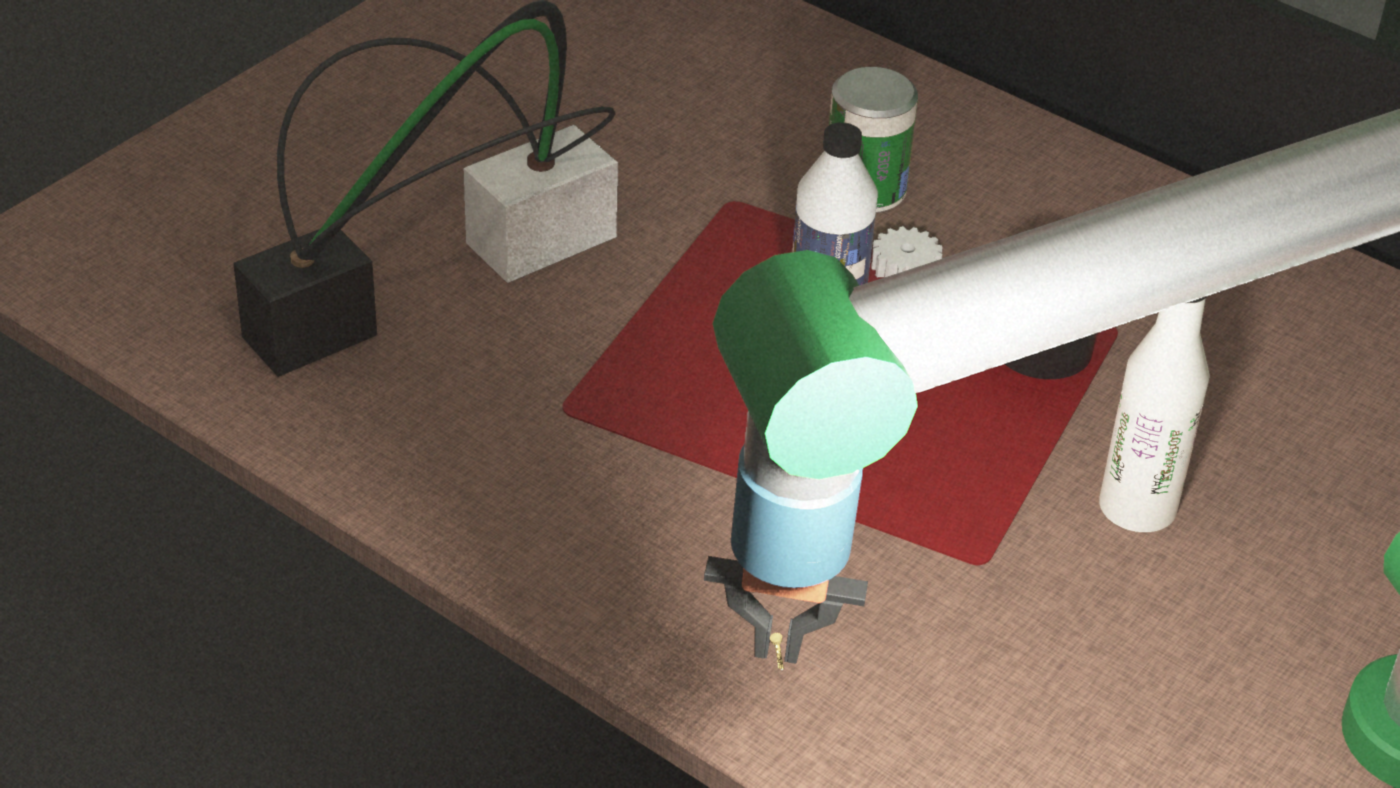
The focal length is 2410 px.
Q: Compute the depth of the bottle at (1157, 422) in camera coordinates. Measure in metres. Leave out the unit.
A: 1.76
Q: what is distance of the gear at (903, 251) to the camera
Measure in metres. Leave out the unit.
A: 2.06
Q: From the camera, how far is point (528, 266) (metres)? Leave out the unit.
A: 2.03
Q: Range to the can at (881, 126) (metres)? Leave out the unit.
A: 2.05
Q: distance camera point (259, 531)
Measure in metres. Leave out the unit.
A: 2.86
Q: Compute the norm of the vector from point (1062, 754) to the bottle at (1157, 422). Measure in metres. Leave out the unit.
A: 0.26
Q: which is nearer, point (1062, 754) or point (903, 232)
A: point (1062, 754)
